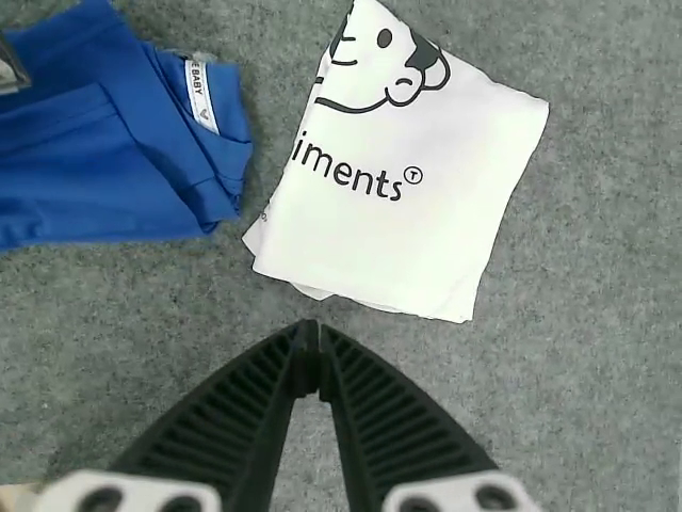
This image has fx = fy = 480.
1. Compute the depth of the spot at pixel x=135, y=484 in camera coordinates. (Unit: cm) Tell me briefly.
Its depth is about 7.3 cm.
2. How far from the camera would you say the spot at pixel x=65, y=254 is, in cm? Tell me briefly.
That's 26.0 cm.
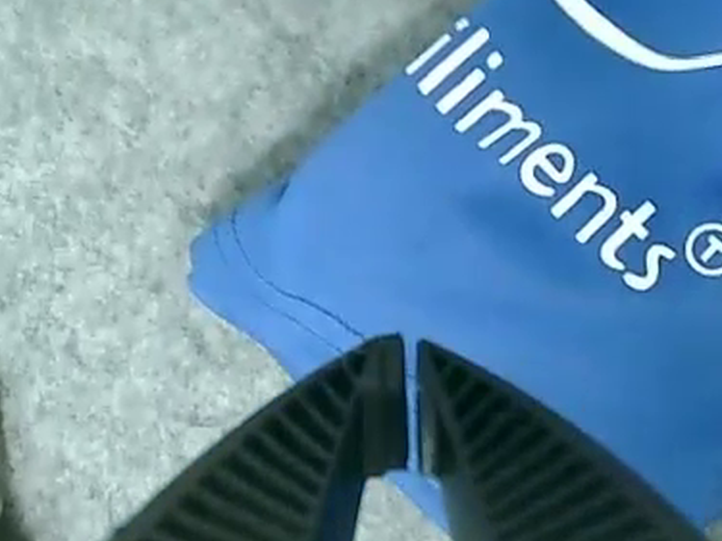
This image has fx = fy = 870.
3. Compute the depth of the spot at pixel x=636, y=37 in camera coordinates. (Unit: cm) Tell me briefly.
Its depth is about 18.8 cm.
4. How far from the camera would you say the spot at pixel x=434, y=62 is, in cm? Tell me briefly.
That's 18.9 cm.
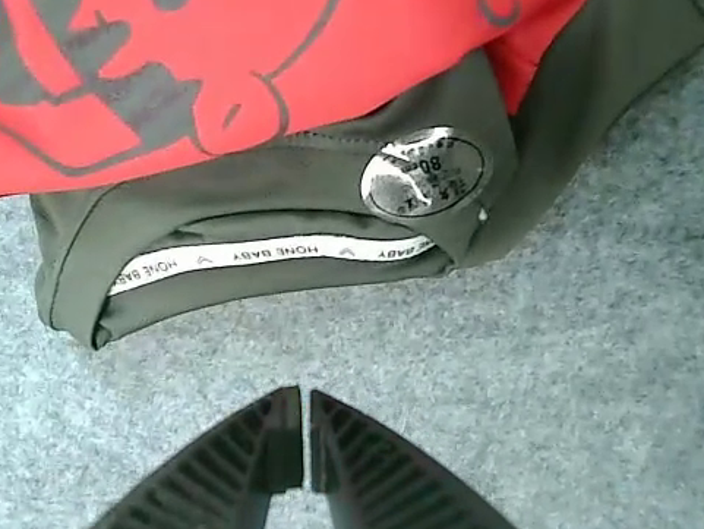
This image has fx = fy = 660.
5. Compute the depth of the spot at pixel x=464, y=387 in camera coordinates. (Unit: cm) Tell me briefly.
Its depth is about 23.5 cm.
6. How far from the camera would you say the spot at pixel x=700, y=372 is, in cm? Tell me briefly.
That's 22.7 cm.
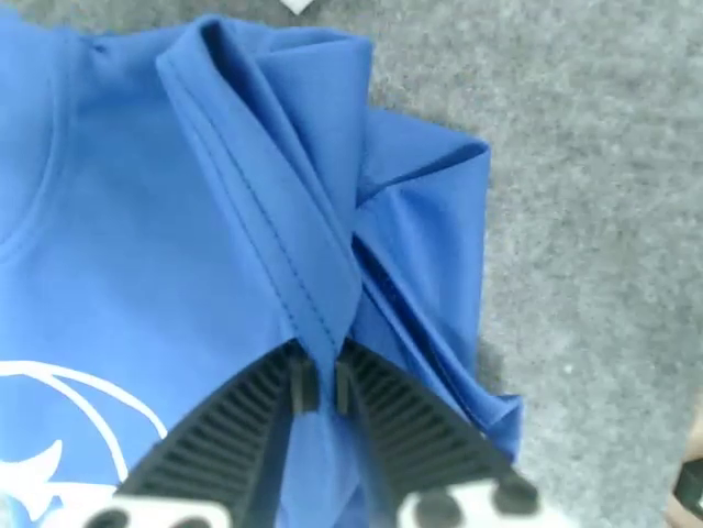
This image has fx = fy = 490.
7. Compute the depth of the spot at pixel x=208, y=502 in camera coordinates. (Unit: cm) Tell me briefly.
Its depth is about 7.8 cm.
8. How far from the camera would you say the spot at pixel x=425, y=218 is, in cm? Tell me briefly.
That's 14.4 cm.
